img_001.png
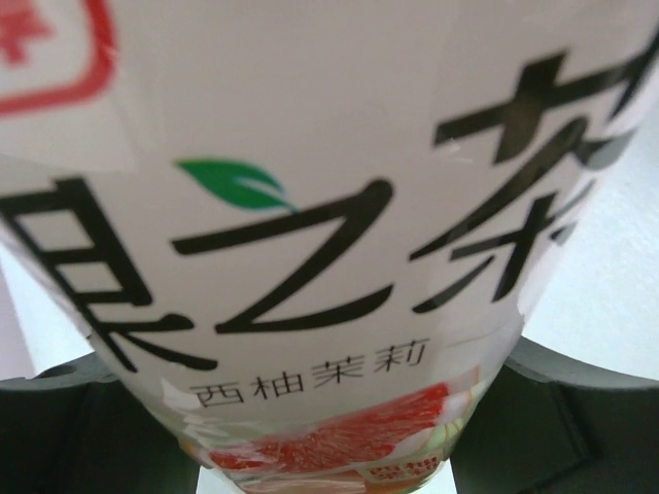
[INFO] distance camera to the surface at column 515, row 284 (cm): 6.1
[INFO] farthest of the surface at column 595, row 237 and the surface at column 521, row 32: surface at column 595, row 237
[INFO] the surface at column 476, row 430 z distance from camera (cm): 9.7
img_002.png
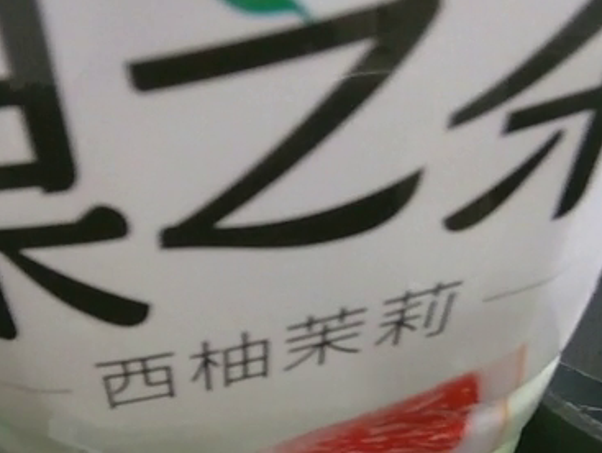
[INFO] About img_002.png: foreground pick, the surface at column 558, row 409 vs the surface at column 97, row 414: surface at column 97, row 414
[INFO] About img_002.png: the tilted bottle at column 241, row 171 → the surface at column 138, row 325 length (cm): 1.7
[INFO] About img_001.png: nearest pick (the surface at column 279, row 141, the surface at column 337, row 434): surface at column 279, row 141
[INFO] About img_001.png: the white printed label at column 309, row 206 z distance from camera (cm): 4.7
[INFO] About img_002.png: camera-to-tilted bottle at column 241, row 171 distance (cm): 4.7
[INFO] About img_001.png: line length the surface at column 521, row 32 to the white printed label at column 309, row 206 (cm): 2.9
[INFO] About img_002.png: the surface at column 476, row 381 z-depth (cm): 6.9
